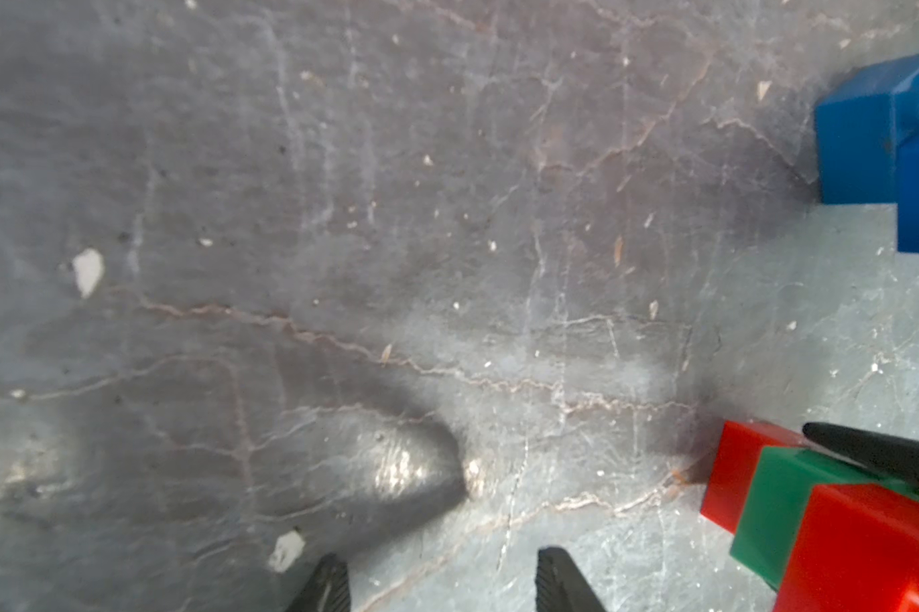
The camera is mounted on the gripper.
For a straight-on approach to the blue brick @ (882, 106), shift the end effector 12.6 cm to the right and 8.3 cm up.
The arm's lateral step to align the jaws with the red-green-red lego assembly @ (882, 568) is 10.0 cm to the right.
To reach the green brick @ (792, 471), the hand has to go right.
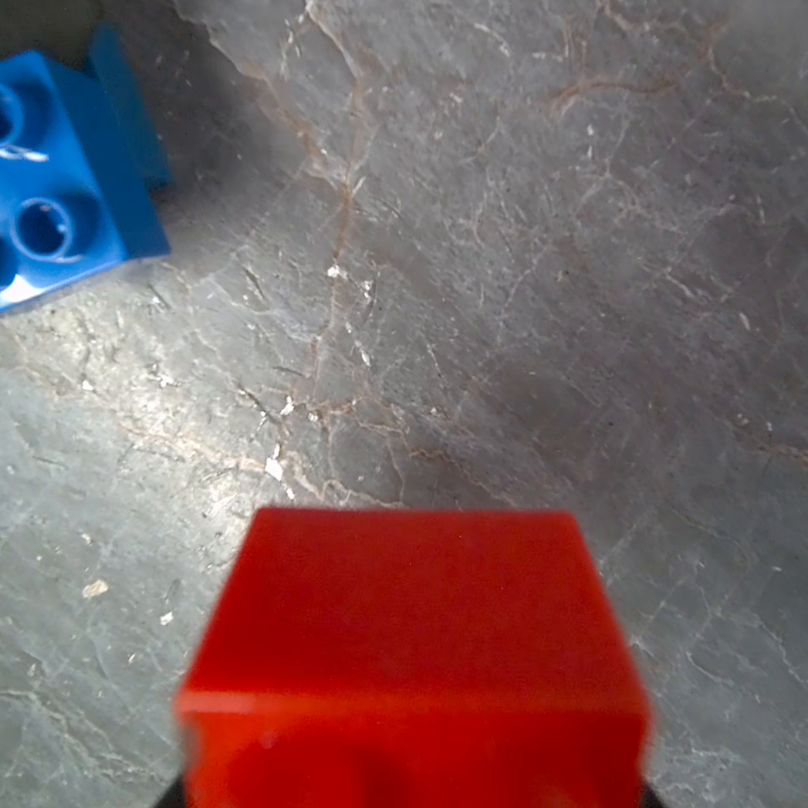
For a straight-on approach to the blue brick @ (1, 166), shift the end effector 6.8 cm to the left and 7.3 cm up.
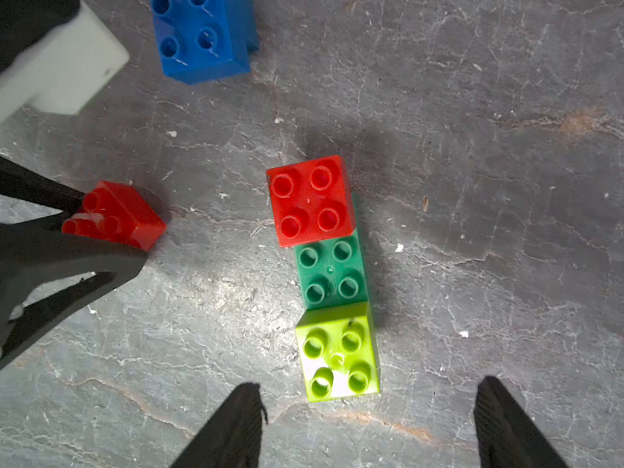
For a straight-on approach to the blue brick @ (203, 12), shift the end effector 6.7 cm to the left and 8.6 cm up.
